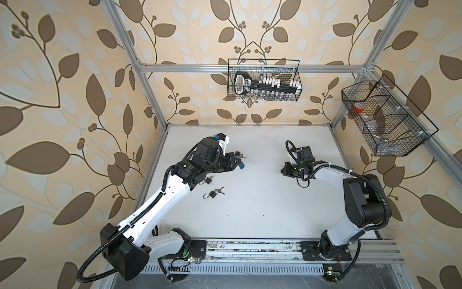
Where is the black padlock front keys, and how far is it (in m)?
(213, 194), 0.915 m
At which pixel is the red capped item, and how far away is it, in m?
(357, 107), 0.892 m
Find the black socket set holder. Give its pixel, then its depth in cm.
(244, 83), 85.8 cm
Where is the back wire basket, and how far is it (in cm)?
(248, 80), 84.0 cm
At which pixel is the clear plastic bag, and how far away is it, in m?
(384, 146), 0.648 m
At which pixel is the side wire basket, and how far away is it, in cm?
(389, 131), 75.9 cm
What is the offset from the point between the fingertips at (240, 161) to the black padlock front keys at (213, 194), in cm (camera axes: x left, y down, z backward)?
13.9, 18.9, -18.0
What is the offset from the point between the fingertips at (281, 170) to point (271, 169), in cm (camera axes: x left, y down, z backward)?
5.1, -0.5, -2.8
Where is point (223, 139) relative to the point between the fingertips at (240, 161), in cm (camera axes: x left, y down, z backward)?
6.3, -8.8, 5.5
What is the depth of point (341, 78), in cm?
100.0
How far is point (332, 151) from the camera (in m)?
1.094
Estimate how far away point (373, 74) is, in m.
0.881
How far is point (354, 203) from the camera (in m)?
0.479
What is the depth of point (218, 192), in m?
0.927
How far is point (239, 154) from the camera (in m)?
1.077
